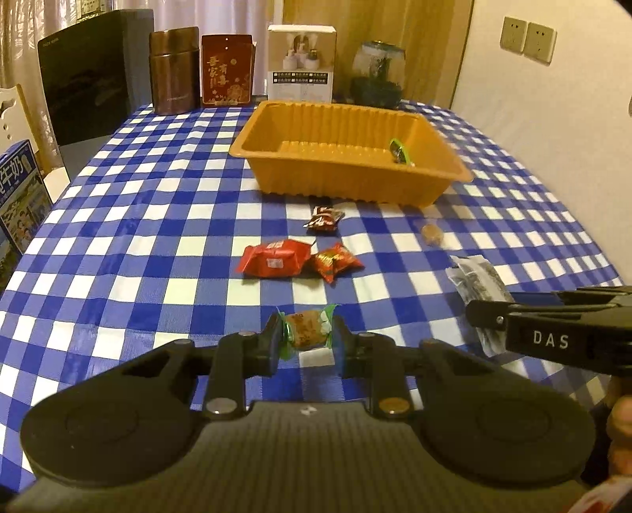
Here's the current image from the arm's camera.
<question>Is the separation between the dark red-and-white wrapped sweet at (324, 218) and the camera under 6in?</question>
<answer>No.</answer>
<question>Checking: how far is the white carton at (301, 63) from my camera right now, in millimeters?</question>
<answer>Approximately 498mm.</answer>
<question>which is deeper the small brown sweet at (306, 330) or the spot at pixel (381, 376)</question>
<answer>The small brown sweet at (306, 330).</answer>
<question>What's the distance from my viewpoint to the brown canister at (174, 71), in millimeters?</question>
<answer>Approximately 477mm.</answer>
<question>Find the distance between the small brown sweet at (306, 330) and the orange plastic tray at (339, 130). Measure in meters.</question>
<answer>Approximately 0.386m.</answer>
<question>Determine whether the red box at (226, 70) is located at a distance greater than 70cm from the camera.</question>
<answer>No.</answer>
